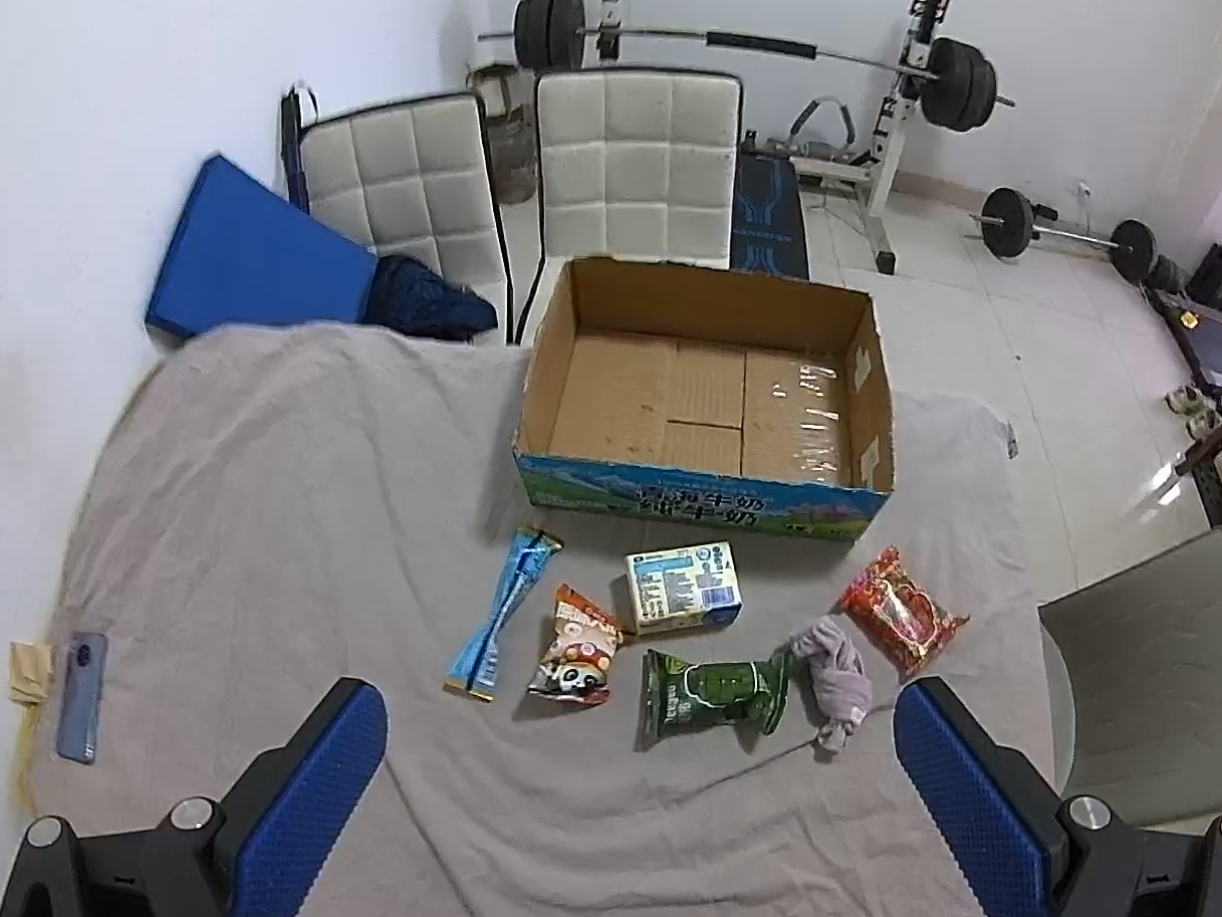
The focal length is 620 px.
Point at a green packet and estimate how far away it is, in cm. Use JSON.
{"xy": [713, 697], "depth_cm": 44.3}
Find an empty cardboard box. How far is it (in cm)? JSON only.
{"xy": [706, 391], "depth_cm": 59.2}
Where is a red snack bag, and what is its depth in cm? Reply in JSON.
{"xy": [902, 612], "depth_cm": 48.0}
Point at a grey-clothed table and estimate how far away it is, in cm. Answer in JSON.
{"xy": [334, 501], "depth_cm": 52.0}
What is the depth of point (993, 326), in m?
1.719
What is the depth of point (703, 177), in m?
1.048
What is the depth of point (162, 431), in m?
0.540
